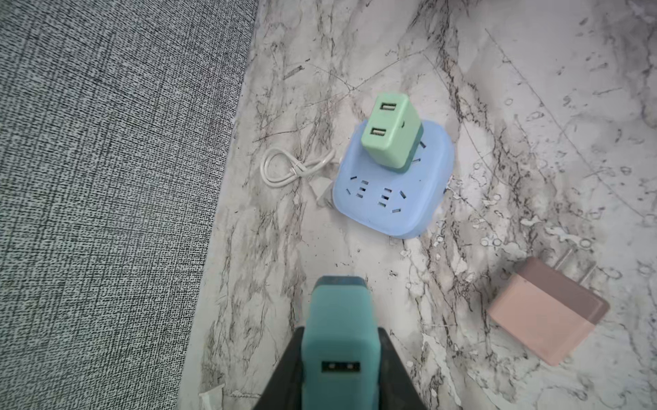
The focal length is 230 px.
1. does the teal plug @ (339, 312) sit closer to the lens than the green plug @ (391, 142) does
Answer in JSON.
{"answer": true}
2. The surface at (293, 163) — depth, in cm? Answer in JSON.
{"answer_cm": 30.1}
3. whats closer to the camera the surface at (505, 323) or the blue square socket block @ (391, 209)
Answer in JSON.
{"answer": "surface at (505, 323)"}
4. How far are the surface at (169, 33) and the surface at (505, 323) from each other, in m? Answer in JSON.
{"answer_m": 0.585}
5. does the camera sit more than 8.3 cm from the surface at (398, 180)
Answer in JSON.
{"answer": true}
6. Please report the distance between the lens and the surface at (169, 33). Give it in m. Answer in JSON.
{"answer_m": 0.394}
